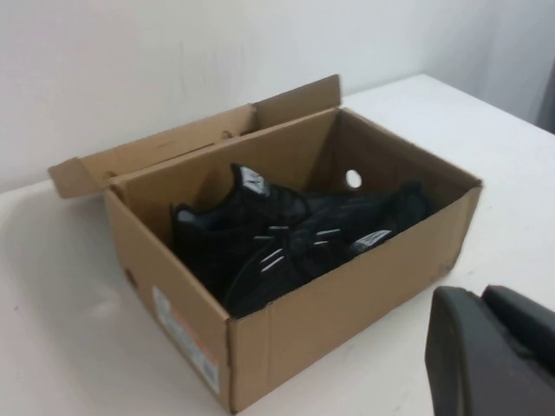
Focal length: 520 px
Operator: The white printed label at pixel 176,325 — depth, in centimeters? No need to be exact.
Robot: 48 centimeters
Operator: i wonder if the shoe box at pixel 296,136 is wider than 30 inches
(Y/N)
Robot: N
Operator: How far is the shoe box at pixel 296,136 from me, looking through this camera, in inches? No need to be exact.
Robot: 25 inches
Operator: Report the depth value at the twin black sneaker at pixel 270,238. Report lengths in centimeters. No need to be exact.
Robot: 56 centimeters
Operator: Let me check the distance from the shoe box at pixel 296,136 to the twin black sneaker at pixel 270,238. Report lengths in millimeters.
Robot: 154 millimeters
